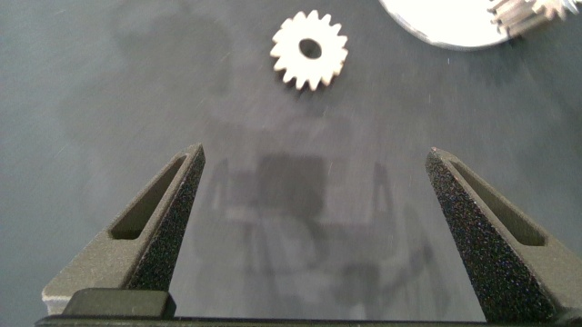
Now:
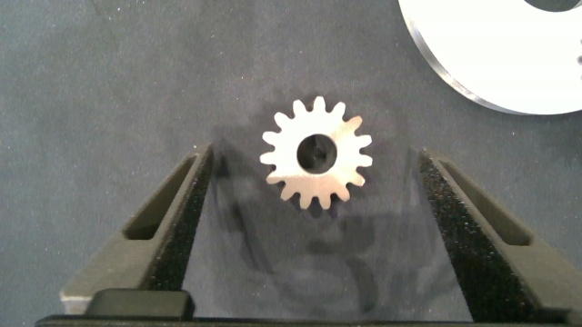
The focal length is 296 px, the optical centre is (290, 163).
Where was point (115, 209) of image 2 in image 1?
[162, 100]
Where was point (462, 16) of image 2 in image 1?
out of view
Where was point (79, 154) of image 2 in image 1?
[141, 60]
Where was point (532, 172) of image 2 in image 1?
[463, 90]
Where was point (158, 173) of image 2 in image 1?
[196, 76]
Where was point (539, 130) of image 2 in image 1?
[466, 61]
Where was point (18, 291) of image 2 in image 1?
[87, 157]
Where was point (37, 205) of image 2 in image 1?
[108, 94]
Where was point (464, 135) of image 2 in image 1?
[413, 61]
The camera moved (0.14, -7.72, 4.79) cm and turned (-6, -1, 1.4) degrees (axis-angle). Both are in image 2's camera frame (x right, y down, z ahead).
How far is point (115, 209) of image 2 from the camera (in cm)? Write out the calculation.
Same point in image 1: (162, 100)
Lens distortion: small
Corrected for the turn = (162, 100) rotated by (6, 1, -1.4) degrees = (163, 71)
Disparity in y = 71 − 209 = -138 px
Pixels from centre = 71 − 163 = -92 px
Depth = (focal length × move down − pixels from centre × move ahead) / disparity = (296 × (-7.72) − (-92) × 4.79) / (-138) = (-2285.12 − (-440.68)) / (-138) = -1844.44 / (-138) = 13.4 cm
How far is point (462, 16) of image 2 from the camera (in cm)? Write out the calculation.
Same point in image 1: out of view, so can't triangulate
Depth ≈ 12.6 cm
